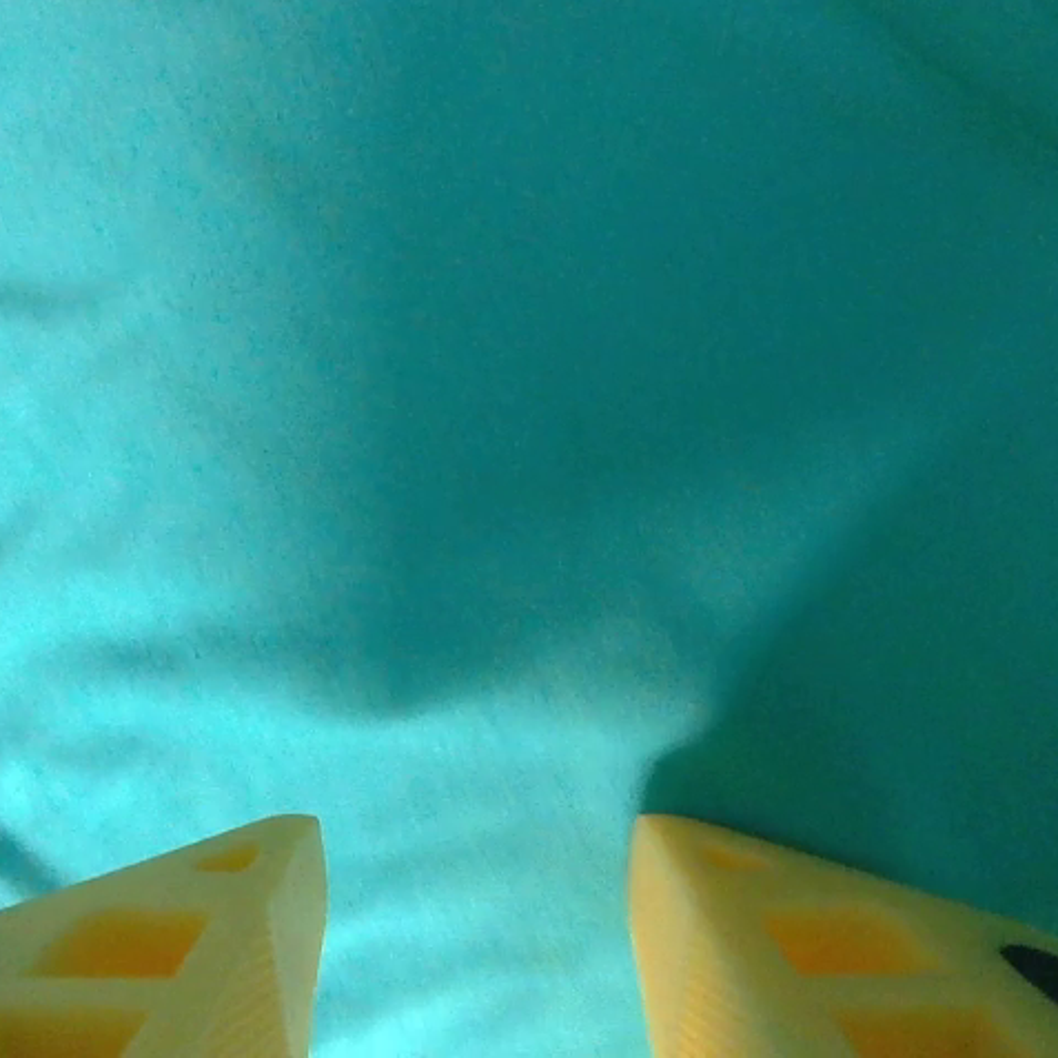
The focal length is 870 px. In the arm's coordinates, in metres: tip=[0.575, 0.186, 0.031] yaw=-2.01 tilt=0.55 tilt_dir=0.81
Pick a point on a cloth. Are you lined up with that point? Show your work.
Cloth: pixel (471, 431)
Spot straight below the gripper: (523, 802)
Gap right in the image ~ -0.006 m
Gap up in the image ~ 0.045 m
Image right, in the arm's axes = (cos(yaw), sin(yaw)) = (cos(-2.01), sin(-2.01)) = (-0.425, -0.905)
Image up, in the arm's axes = (-sin(yaw), cos(yaw)) = (0.905, -0.425)
Move = gap right * image right + gap up * image up = -0.006 * (-0.425, -0.905) + 0.045 * (0.905, -0.425) = (0.043, -0.014) m
Goal = tip + move = (0.575, 0.186) + (0.043, -0.014) = (0.618, 0.172) m
Distance to move = sqrt(0.043**2 + (-0.014)**2) = 0.045 m
Lined up (within 0.02 m)? 0.045 >= 0.02, so no
